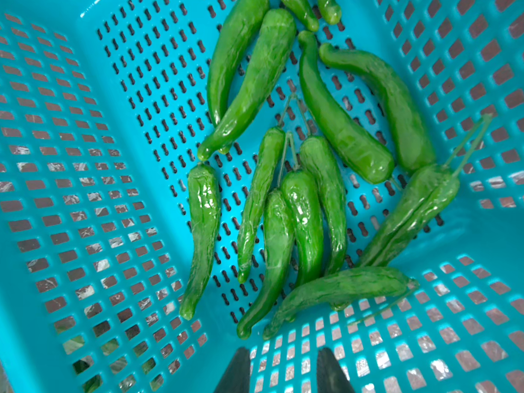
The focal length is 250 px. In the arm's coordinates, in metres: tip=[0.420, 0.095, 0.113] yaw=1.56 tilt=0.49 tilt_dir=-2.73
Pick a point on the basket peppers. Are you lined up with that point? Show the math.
Basket peppers: pixel (302, 213)
Spot straight below the gripper: (305, 299)
Error right in the picture ≈ -0.002 m
Error up in the picture ≈ 0.050 m
Picture right, in the arm's axes = (cos(yaw), sin(yaw)) = (cos(1.56), sin(1.56)) = (0.011, 1.000)
Picture up, in the arm's axes = (-sin(yaw), cos(yaw)) = (-1.000, 0.011)
Move = error right × picture right + error up × picture up = -0.002 × (0.011, 1.000) + 0.050 × (-1.000, 0.011) = (-0.050, -0.001) m
Target = tip + move = (0.420, 0.095) + (-0.050, -0.001) = (0.370, 0.094) m
Distance to move = √((-0.050)² + (-0.001)²) = 0.050 m
Lined up (within 0.02 m)? 0.050 ≥ 0.02, so no
